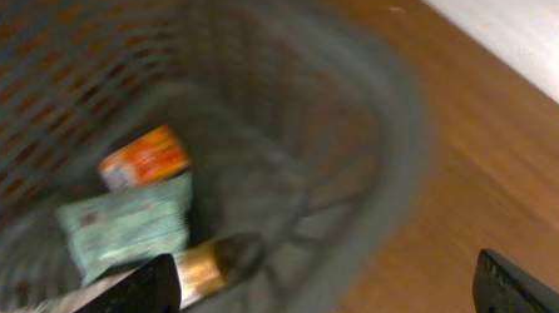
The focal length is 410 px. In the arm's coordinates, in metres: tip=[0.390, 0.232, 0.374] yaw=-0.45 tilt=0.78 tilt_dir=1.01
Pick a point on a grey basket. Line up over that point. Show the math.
Grey basket: pixel (115, 25)
Where the gripper would land: (290, 265)
Error right in the image ≈ -0.161 m
Error up in the image ≈ 0.196 m
Image right, in the arm's axes = (cos(yaw), sin(yaw)) = (cos(-0.45), sin(-0.45)) = (0.900, -0.435)
Image up, in the arm's axes = (-sin(yaw), cos(yaw)) = (0.435, 0.900)
Move = error right * image right + error up * image up = -0.161 * (0.900, -0.435) + 0.196 * (0.435, 0.900) = (-0.060, 0.246) m
New position = tip + move = (0.390, 0.232) + (-0.060, 0.246) = (0.330, 0.478) m
Distance to move = sqrt((-0.060)^2 + 0.246^2) = 0.253 m
Lined up before moving (within 0.02 m)? 0.253 >= 0.02, so no
